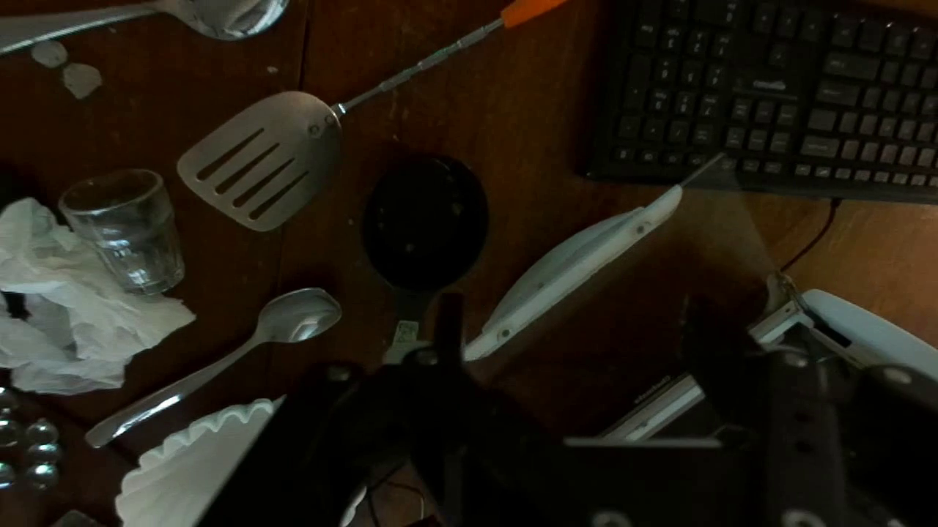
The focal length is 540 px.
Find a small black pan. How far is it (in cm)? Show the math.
Location: (425, 222)
Edge pixels: (399, 158), (449, 285)
Size in the image = √((449 − 399)² + (285 − 158)²) = 136 px
Real size ≈ 9.0 cm
Distance = focal length × real size ÷ size in the image = 540 × 9.0 ÷ 136 = 35.7 cm
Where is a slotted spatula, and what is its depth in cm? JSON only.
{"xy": [264, 158], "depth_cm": 32.6}
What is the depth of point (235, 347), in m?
0.381
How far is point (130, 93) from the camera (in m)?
0.302
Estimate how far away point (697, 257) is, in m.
0.436
